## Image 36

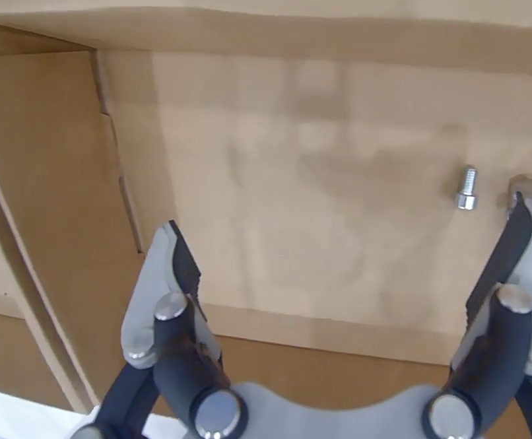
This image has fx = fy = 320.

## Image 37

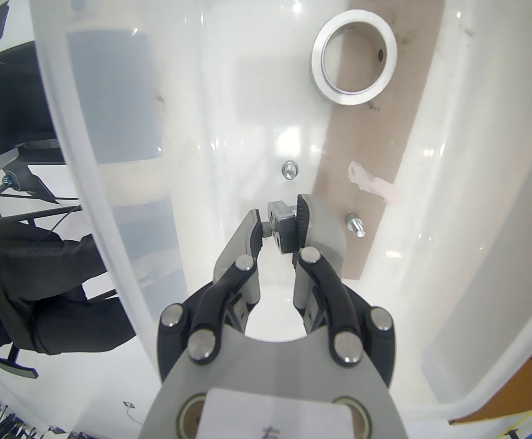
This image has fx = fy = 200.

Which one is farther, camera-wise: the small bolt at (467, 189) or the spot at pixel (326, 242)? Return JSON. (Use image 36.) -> {"estimate": "spot at pixel (326, 242)"}
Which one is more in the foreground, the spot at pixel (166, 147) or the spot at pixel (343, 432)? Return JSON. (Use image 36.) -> {"estimate": "spot at pixel (343, 432)"}
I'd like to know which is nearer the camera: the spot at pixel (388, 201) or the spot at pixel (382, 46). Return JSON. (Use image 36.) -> {"estimate": "spot at pixel (382, 46)"}
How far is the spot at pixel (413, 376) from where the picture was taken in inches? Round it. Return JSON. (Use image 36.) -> {"estimate_in": 8}
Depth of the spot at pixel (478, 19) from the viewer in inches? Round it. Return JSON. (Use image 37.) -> {"estimate_in": 4}
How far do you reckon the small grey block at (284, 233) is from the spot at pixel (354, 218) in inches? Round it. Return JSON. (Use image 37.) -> {"estimate_in": 3}
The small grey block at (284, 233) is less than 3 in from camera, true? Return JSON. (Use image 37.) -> {"estimate": false}
